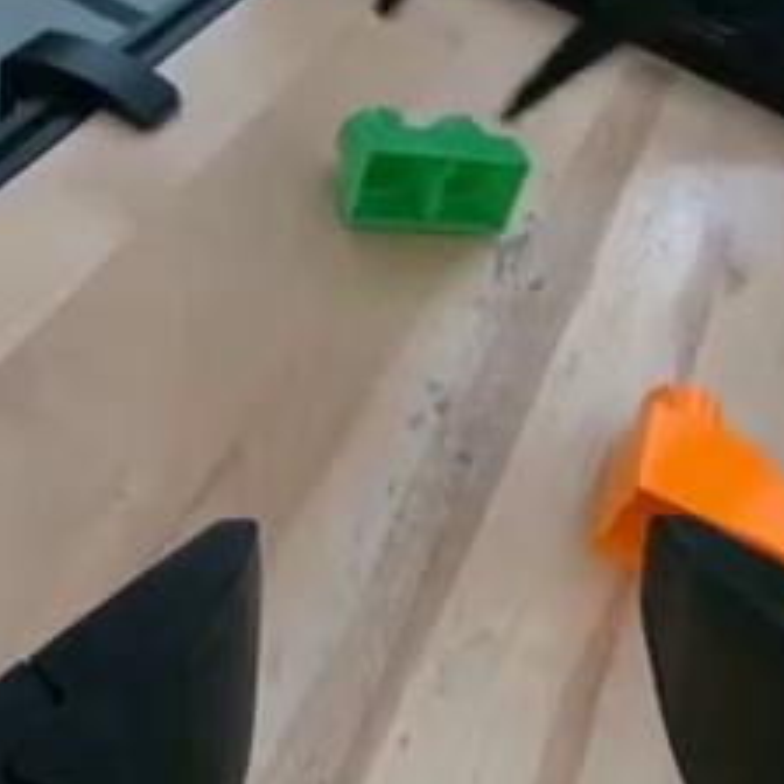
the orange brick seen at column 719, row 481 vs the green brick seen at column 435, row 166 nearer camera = orange brick
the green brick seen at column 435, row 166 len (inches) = 3
